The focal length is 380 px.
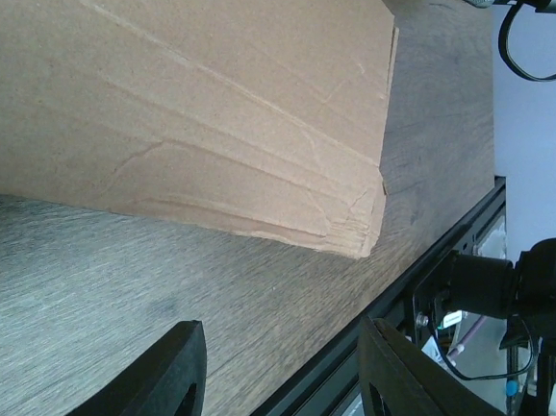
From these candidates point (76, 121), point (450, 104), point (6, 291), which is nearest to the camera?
point (76, 121)

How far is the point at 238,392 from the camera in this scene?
0.211 m

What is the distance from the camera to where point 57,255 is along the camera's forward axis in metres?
0.139

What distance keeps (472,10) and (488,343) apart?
50.5 centimetres

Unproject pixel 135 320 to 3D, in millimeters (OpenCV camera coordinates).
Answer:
(-62, 49, 163)

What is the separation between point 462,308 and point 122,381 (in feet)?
1.367

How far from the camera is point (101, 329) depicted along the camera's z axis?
0.153 metres

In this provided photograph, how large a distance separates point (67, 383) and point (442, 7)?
18.18 inches

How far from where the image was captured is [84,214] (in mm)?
145

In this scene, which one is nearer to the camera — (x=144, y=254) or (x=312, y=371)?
(x=144, y=254)

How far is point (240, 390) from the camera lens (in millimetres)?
213

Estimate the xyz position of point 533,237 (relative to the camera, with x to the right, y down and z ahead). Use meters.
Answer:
(0.442, 0.052, 0.643)

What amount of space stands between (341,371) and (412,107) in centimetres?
24.5

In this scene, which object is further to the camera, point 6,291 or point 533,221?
point 533,221

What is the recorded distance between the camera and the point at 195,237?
18.4 centimetres

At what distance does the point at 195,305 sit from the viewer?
18.7 cm

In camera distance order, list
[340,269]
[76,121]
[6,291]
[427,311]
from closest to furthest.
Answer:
[76,121]
[6,291]
[340,269]
[427,311]

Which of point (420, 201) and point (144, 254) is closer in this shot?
point (144, 254)

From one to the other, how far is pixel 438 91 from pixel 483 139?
18.6 centimetres

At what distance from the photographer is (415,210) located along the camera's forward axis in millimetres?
377

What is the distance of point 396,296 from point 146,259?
25.6 cm

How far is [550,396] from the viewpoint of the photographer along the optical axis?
3.688 feet

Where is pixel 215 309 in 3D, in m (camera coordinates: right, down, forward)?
(-0.032, 0.053, 0.196)
